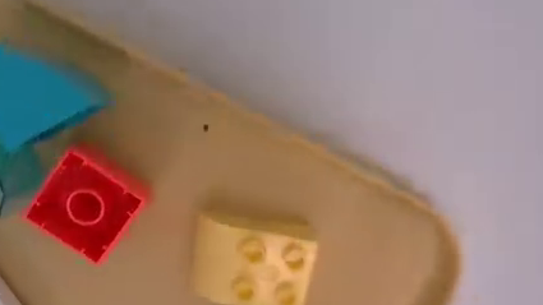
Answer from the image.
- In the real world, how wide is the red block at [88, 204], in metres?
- 0.032 metres.
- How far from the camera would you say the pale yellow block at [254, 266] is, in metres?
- 0.198 metres.
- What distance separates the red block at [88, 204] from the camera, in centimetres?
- 18.4 centimetres.
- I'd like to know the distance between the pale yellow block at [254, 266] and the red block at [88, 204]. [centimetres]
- 6.6 centimetres.
